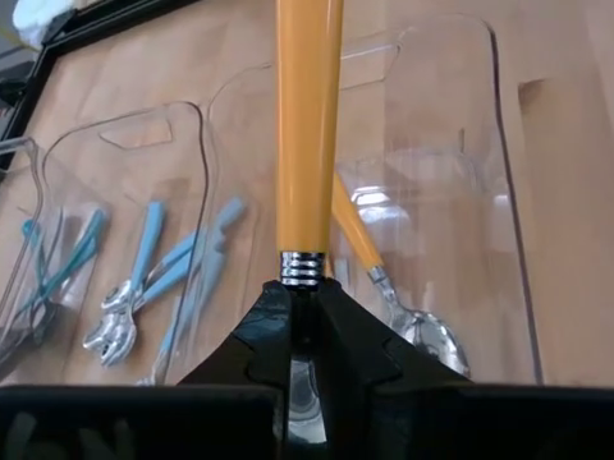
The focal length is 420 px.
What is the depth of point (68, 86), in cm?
63.6
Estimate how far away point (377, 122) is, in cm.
34.4
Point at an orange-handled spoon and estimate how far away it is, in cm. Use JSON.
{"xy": [306, 128], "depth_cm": 10.7}
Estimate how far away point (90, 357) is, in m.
0.381
